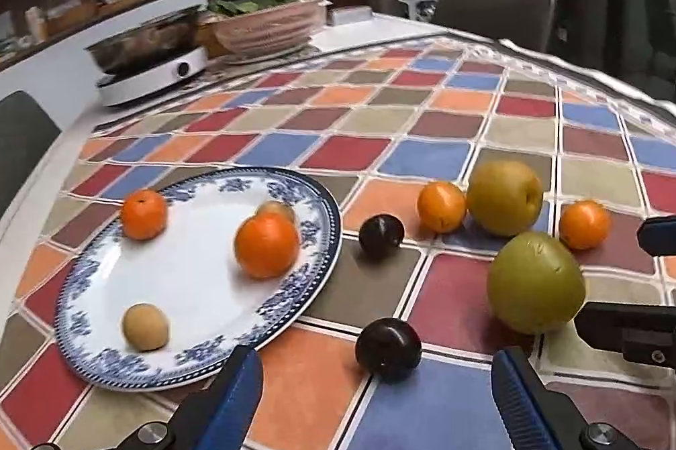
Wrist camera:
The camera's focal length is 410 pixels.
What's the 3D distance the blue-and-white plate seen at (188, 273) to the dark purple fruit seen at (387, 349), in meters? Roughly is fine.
Around 0.16 meters

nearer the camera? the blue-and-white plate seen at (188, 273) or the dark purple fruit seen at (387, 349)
The dark purple fruit

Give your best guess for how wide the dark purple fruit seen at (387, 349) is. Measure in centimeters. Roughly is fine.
Around 3 centimeters

